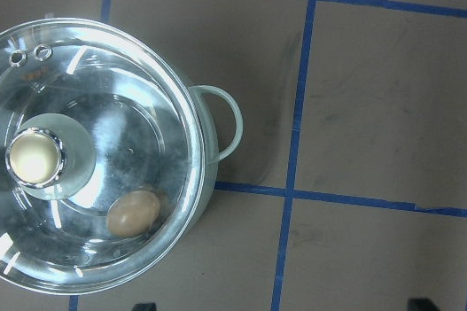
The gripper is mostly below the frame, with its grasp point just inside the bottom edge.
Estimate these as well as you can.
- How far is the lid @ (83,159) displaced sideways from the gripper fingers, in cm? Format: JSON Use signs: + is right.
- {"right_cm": -14.2}
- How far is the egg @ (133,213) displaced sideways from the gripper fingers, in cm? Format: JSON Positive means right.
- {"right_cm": -12.7}
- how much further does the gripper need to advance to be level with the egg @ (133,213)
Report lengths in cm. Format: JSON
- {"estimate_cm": 24.5}
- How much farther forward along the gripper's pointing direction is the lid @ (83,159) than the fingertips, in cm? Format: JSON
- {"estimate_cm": 16.7}
